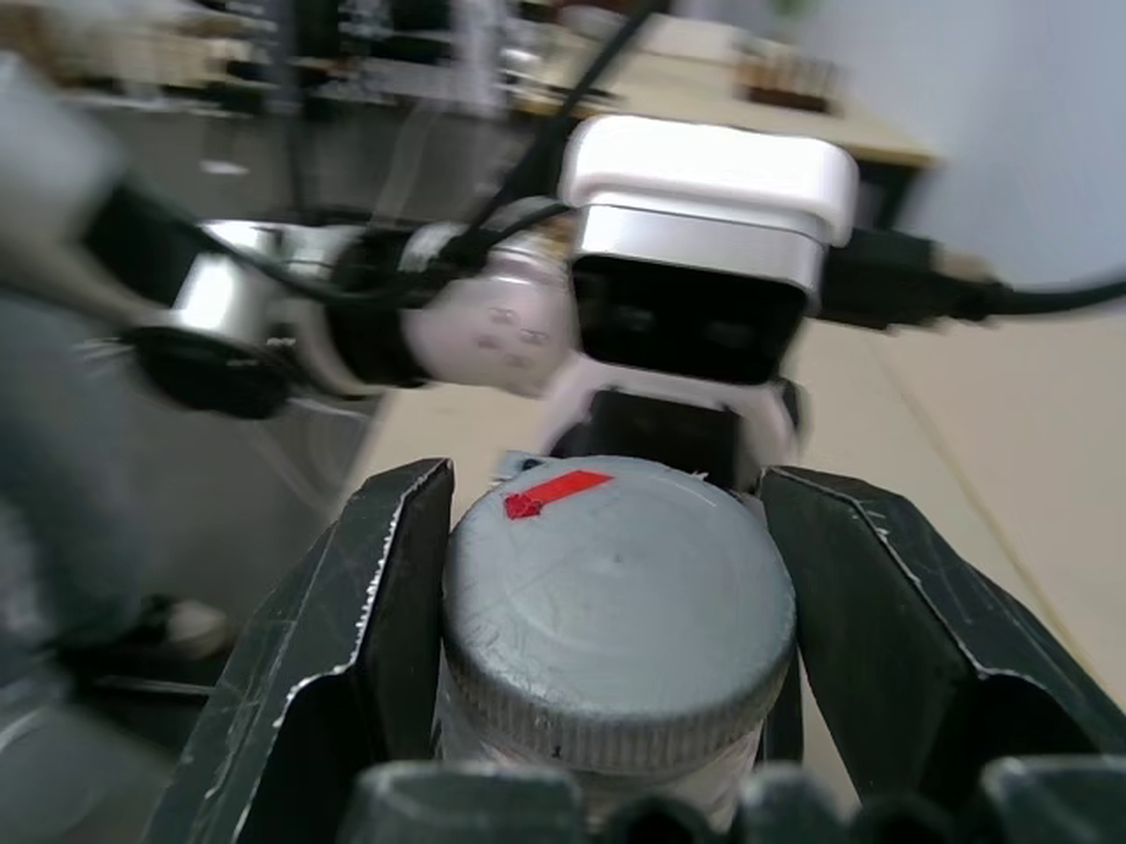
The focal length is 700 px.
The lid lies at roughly 82 mm from the camera.
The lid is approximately 42 mm in width.
